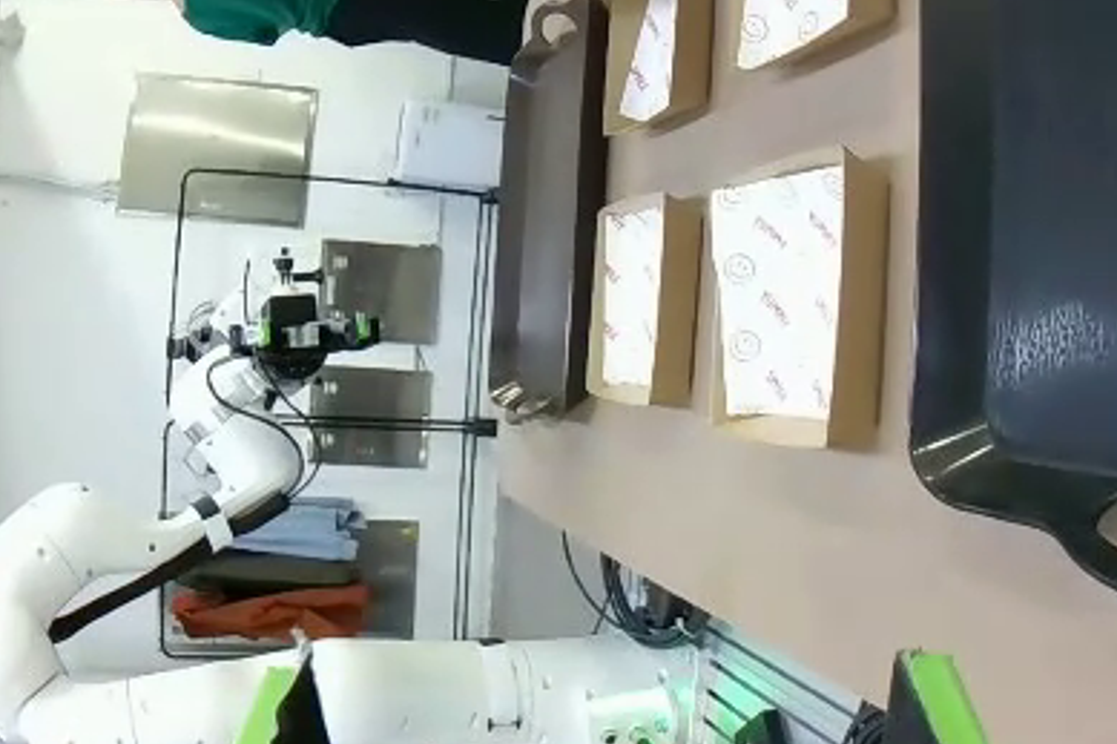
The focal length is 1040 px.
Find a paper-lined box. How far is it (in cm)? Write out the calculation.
Position in the image: (647, 265)
Edges: (638, 404), (652, 198)
Size in the image = √((652 − 638)² + (404 − 198)²) = 206 px
Physical size ≈ 14.5 cm
Distance = focal length × physical size / size in the image = 1040 × 14.5 / 206 = 73.2 cm
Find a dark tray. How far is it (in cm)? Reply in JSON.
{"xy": [564, 222], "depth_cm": 94.8}
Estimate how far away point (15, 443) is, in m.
3.735
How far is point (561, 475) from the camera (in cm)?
95.0
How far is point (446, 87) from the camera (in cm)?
426.0
